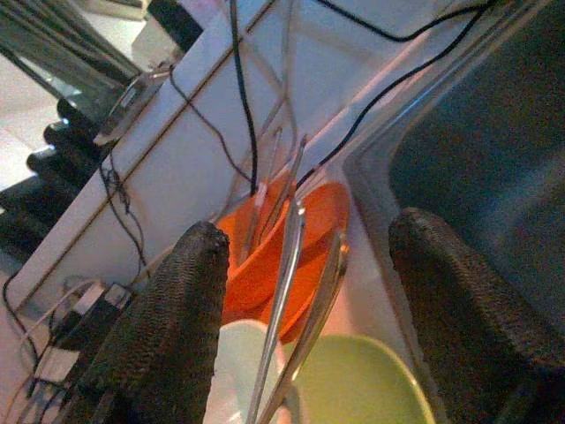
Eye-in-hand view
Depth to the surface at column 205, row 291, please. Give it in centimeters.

I'd estimate 8.0 centimeters.

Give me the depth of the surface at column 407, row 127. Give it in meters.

Depth: 0.374 meters.

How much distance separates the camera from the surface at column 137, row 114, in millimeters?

It's about 454 millimeters away.

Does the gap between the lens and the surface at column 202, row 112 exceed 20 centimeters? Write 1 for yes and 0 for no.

1

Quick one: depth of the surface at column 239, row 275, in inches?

The depth is 11.0 inches.

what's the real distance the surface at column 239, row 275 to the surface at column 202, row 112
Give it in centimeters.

About 27.4 centimeters.

